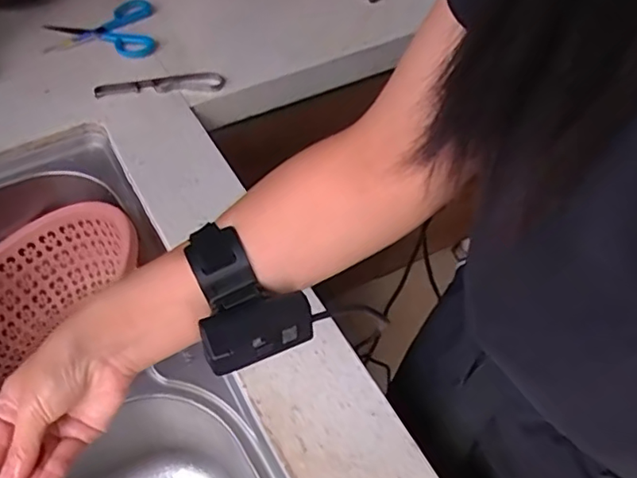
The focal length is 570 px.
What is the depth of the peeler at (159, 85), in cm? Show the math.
Endpoints: (93, 88), (226, 81)
Physical span ~ 17.1 cm
Apparent span = sqrt((226 - 93)**2 + (88 - 81)**2) = 133 px
Distance = focal length * physical span / apparent span = 570 * 17.1 / 133 = 73.3 cm
